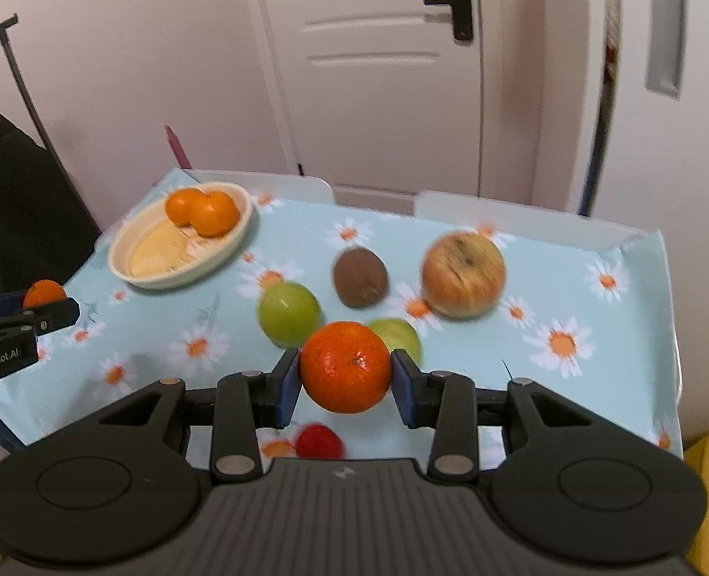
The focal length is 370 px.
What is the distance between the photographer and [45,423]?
10.55 inches

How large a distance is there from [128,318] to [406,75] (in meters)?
1.11

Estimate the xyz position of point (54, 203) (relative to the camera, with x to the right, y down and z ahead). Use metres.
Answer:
(-0.622, -0.170, 0.570)

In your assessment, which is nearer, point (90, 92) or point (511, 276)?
point (511, 276)

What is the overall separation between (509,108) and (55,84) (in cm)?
129.7

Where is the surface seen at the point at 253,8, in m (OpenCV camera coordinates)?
(-0.365, -1.024, 1.047)

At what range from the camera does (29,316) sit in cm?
14.3

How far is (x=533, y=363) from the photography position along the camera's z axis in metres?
0.27

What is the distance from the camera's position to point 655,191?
32.3cm

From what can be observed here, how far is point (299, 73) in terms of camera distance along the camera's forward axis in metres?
1.22

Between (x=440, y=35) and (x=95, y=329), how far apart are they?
1.16 meters

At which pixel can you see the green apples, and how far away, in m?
(288, 314), 0.288 m

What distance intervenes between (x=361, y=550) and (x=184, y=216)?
0.48m

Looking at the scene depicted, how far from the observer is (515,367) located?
27.4 cm

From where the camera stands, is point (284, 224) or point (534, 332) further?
point (284, 224)

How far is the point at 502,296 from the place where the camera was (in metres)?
0.33

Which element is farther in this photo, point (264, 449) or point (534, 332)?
point (534, 332)

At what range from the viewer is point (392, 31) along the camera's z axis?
0.98 m
